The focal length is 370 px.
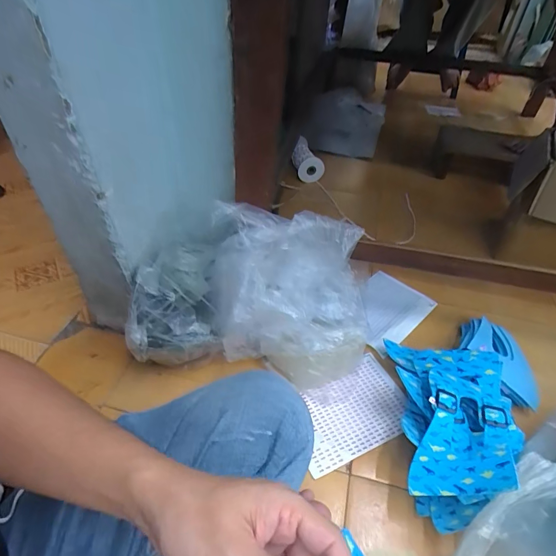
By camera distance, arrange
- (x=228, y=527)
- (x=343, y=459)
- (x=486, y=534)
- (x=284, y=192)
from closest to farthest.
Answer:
(x=228, y=527), (x=486, y=534), (x=343, y=459), (x=284, y=192)

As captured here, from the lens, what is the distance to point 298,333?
0.62 metres

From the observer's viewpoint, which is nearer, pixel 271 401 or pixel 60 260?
pixel 271 401

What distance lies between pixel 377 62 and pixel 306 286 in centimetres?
150.6

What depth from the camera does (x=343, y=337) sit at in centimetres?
61.7

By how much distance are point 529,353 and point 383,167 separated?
0.69 m

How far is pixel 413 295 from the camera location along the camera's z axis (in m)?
0.82

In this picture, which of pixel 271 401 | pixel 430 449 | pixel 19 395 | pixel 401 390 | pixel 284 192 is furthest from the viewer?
pixel 284 192

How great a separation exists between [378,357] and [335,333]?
135mm

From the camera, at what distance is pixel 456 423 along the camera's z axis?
514 mm

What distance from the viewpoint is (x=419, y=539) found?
1.617 ft

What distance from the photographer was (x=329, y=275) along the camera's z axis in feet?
2.06

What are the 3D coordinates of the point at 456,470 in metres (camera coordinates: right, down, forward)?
(0.224, 0.242, 0.468)

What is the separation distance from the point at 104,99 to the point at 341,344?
2.339 ft

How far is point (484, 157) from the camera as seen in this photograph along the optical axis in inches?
45.08

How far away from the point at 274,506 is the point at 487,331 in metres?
0.60

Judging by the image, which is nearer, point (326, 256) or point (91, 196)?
point (91, 196)

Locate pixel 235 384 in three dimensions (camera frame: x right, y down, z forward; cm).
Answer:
(-4.5, 11.3, 39.4)

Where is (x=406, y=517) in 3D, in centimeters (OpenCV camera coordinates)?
(17.6, 32.7, 50.9)

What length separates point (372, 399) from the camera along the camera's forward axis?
0.63m

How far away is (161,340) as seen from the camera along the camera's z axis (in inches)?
22.80

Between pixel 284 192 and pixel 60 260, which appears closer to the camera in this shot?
pixel 60 260

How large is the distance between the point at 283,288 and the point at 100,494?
391mm
